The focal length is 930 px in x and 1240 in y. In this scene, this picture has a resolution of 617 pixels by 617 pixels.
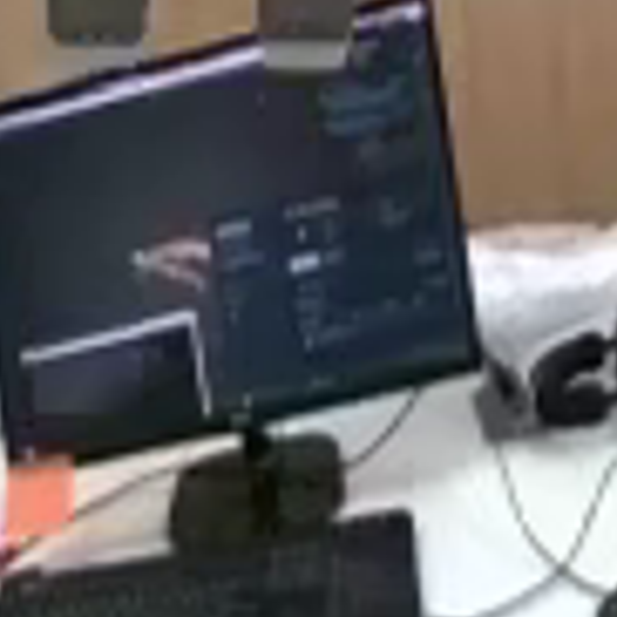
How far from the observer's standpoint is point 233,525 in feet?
3.35

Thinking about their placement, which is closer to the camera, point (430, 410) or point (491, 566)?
point (491, 566)

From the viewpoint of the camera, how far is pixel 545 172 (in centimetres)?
266.5

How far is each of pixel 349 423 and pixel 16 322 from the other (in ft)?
1.38

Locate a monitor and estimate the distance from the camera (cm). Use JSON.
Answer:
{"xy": [220, 254], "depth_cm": 102.9}

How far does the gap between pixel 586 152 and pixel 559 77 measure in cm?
18.4

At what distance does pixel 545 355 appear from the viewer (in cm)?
113.3

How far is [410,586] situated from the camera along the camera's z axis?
2.887 feet

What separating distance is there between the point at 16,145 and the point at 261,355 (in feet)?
1.07

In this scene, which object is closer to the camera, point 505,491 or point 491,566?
point 491,566

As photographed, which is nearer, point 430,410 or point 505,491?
point 505,491

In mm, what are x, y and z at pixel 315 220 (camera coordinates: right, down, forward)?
(6, -74, 1027)

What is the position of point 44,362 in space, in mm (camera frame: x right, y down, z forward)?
(-297, 45, 1038)

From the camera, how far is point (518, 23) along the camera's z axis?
2.57m

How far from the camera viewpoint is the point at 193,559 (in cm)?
97.9

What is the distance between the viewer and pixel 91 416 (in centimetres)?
104.3

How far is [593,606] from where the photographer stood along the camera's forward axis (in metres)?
0.83
